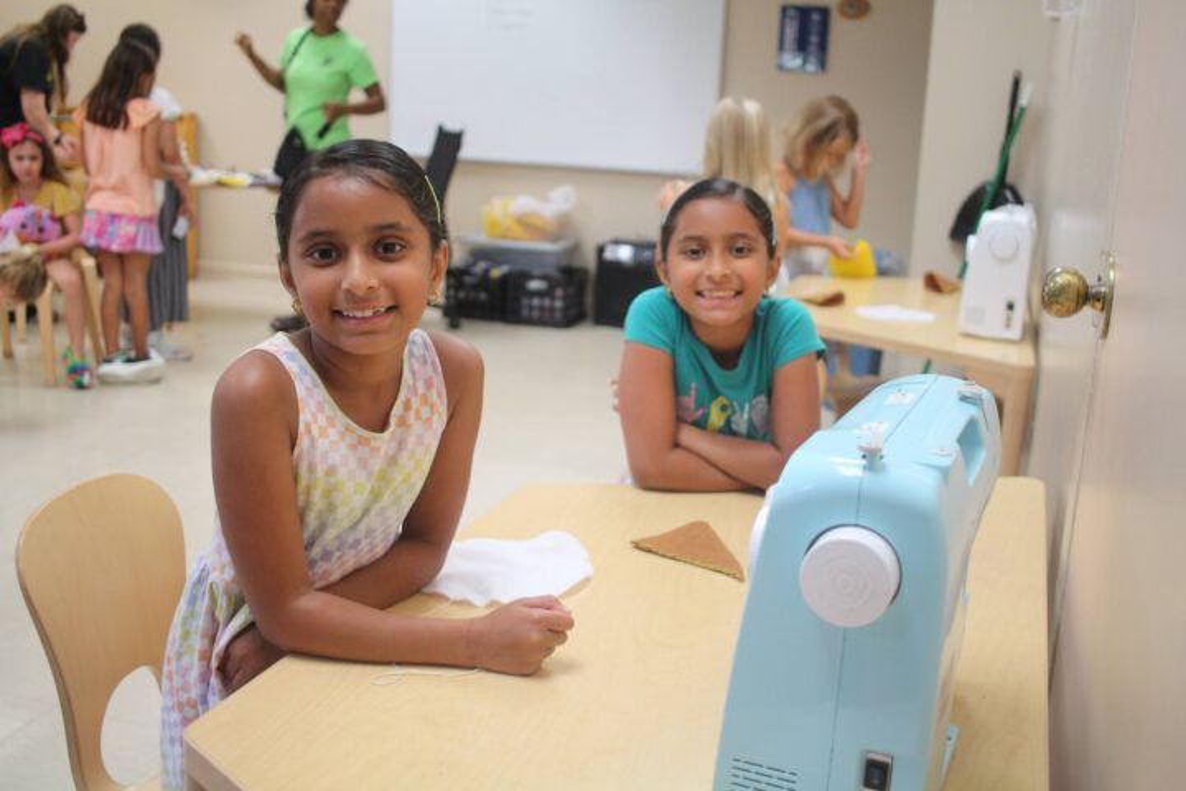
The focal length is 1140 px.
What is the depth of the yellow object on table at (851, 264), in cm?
373.8
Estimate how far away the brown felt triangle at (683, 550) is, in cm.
145.9
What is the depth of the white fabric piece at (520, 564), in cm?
137.0
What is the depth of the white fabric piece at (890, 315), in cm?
312.9
